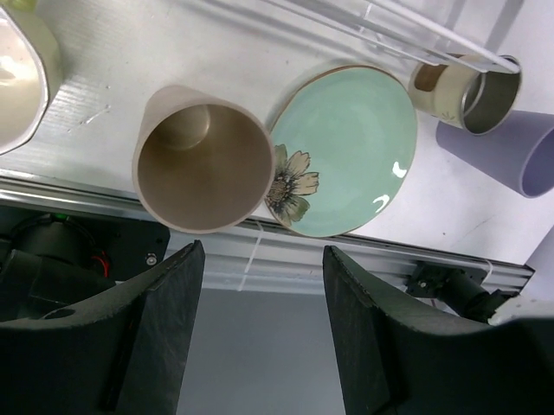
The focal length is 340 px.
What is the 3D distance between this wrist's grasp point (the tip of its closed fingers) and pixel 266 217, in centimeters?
24.9

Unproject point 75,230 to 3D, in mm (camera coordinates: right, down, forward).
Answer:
(-178, 18, 299)

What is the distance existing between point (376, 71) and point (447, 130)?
0.14 meters

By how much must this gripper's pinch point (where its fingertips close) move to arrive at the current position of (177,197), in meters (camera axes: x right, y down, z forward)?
(-0.064, -0.026, 0.093)

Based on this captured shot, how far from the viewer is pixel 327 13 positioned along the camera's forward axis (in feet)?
1.03

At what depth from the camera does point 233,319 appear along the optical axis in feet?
1.49

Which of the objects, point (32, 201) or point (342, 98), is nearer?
point (32, 201)

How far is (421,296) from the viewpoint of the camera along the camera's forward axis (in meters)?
0.59

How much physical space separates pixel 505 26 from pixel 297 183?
31.5 cm

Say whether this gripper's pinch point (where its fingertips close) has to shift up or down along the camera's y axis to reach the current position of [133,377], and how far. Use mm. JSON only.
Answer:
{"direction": "down", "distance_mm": 22}

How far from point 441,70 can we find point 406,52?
1.71 inches

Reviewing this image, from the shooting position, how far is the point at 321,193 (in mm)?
402

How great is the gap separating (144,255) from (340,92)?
0.26 m

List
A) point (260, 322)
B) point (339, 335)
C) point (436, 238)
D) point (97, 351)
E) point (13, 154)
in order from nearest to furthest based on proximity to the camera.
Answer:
point (97, 351) < point (339, 335) < point (13, 154) < point (260, 322) < point (436, 238)

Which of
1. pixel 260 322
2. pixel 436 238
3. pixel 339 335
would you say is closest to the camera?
pixel 339 335

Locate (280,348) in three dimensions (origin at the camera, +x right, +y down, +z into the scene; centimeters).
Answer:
(0.7, 21.6, 52.4)

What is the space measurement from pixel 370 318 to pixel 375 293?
15 mm

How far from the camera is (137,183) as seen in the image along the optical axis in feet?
0.62

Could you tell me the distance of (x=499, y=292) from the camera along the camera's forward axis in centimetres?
54.3

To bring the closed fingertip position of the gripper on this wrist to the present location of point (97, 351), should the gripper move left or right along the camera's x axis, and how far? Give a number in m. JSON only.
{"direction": "left", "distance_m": 0.027}

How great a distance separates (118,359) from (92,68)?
0.871ft

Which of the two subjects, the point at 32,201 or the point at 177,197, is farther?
the point at 32,201

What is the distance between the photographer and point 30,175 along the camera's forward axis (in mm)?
285

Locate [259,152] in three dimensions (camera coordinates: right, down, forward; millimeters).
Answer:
(-11, -38, 229)

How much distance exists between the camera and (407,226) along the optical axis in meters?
0.51

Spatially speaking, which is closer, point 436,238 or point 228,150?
point 228,150

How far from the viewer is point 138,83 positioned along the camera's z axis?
0.28m
